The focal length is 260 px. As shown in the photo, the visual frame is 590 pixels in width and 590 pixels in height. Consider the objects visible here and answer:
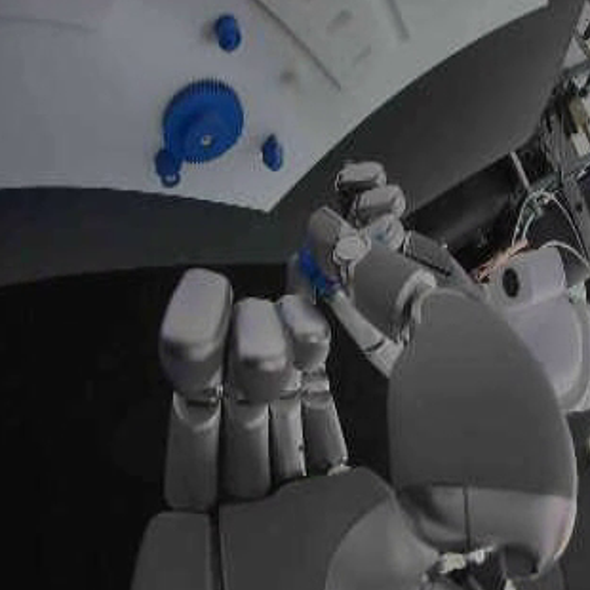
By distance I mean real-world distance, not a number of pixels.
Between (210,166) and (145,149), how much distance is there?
67 mm

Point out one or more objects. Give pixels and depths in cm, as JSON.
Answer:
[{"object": "blue gear", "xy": [200, 117], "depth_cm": 16.5}]

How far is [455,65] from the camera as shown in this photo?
0.661ft

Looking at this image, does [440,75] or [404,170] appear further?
[404,170]

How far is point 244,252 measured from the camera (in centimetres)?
46.2

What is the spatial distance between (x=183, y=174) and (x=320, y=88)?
13.7cm

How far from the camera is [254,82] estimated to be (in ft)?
0.568

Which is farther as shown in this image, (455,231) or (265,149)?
(455,231)

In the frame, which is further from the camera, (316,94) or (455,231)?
(455,231)

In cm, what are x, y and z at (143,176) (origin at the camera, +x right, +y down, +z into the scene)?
(-13.5, -8.4, 20.2)

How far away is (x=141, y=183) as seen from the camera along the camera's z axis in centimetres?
20.8

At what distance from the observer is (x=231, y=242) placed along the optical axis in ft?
1.328

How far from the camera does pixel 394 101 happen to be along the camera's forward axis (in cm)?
24.3

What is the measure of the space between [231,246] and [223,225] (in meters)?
0.071

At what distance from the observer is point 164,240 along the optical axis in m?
0.313

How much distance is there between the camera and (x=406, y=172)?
0.416 meters

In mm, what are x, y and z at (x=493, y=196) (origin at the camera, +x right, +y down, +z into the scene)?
(1051, -462, 1083)

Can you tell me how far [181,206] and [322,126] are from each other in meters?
0.164
